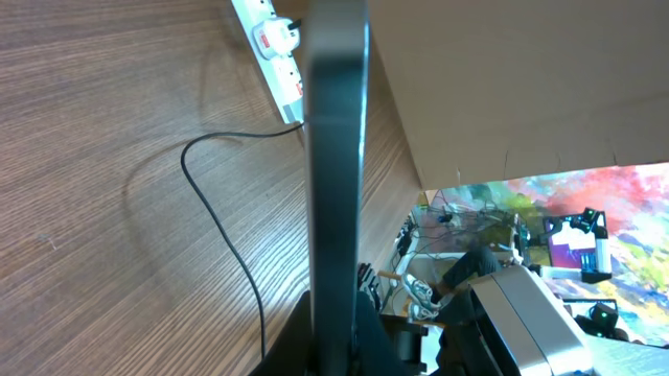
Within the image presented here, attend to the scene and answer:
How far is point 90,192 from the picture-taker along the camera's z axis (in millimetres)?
316

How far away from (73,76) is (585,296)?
10.415 ft

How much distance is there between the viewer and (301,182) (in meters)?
0.56

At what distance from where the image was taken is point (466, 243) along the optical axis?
247.7 centimetres

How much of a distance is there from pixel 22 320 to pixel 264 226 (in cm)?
26.8

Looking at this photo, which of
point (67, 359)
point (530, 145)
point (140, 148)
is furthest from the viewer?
point (530, 145)

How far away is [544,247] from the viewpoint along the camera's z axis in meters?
2.26

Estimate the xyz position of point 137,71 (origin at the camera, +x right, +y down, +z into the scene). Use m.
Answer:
(-0.213, -0.127, 0.361)

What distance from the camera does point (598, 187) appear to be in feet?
7.07

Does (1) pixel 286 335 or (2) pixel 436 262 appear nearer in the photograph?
(1) pixel 286 335

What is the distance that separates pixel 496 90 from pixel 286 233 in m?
0.57

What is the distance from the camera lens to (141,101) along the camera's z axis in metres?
0.36

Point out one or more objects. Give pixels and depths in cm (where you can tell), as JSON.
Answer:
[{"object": "thin black cable", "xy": [222, 230]}, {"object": "phone", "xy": [335, 158], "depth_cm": 5.2}]

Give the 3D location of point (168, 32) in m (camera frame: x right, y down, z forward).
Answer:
(-0.196, -0.184, 0.396)

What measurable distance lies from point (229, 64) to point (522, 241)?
2.21 meters

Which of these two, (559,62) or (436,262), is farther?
(436,262)

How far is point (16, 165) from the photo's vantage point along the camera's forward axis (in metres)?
0.28

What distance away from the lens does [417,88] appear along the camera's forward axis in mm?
837
